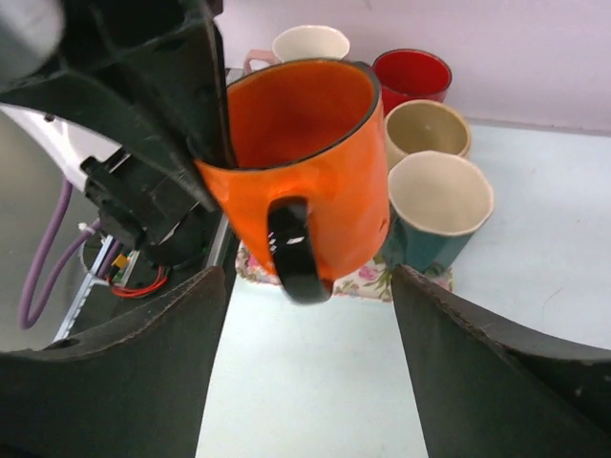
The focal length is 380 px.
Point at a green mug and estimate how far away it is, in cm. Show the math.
Pixel: (442, 196)
Edge pixels: (432, 272), (444, 152)
Size in pixels = √((444 - 432)² + (272 - 152)²) = 121 px
Real size ≈ 10.4 cm
Distance = focal length · real size / size in pixels = 380 · 10.4 / 121 = 32.7 cm
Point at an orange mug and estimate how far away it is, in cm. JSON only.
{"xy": [304, 197], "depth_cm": 14.0}
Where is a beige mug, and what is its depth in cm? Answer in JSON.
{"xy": [302, 42], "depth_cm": 42.3}
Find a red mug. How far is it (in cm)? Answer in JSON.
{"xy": [410, 73], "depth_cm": 45.0}
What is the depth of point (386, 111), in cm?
41.3
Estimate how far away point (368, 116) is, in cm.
14.4
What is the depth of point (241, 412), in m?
0.313
